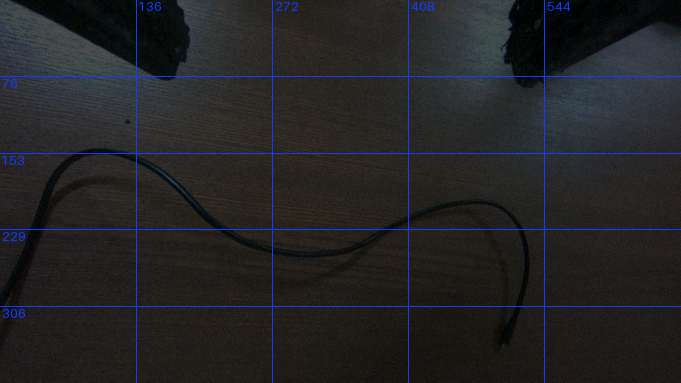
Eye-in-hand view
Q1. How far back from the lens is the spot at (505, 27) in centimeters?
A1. approximately 36.6 centimetres

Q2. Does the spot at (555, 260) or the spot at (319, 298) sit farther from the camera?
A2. the spot at (555, 260)

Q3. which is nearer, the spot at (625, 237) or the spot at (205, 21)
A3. the spot at (205, 21)

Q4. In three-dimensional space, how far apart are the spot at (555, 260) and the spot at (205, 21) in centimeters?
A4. approximately 40.4 centimetres

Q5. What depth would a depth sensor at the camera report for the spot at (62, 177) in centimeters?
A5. approximately 24.3 centimetres

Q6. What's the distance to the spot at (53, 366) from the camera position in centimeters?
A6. approximately 23.3 centimetres

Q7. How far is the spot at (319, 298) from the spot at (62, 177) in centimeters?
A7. approximately 21.0 centimetres

